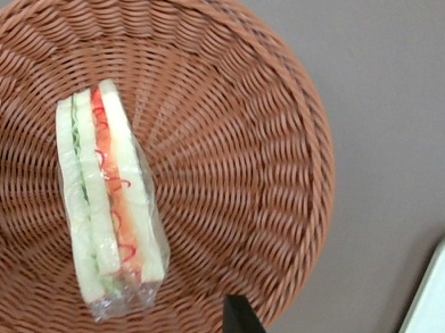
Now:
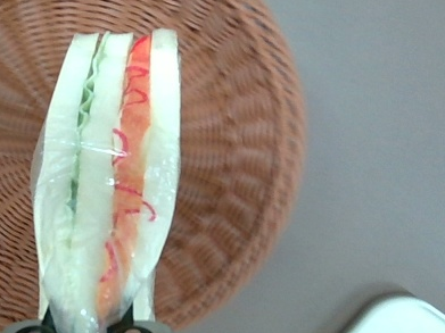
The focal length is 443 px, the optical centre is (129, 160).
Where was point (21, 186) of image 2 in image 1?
hidden
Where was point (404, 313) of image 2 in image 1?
out of view
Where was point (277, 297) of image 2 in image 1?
[346, 268]
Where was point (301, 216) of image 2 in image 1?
[342, 186]
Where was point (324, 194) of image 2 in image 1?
[357, 160]
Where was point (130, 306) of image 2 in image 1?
moved
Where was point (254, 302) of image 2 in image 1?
[327, 280]
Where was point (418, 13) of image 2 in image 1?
out of view
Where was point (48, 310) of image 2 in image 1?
on the gripper
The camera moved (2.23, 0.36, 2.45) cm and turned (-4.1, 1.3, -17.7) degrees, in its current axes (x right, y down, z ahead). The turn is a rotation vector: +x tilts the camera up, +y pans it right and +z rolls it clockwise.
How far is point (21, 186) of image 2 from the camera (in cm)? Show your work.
In image 1: hidden, so can't triangulate
Depth: about 33.4 cm
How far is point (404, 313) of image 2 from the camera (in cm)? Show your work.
In image 1: out of view, so can't triangulate
Depth: about 35.5 cm
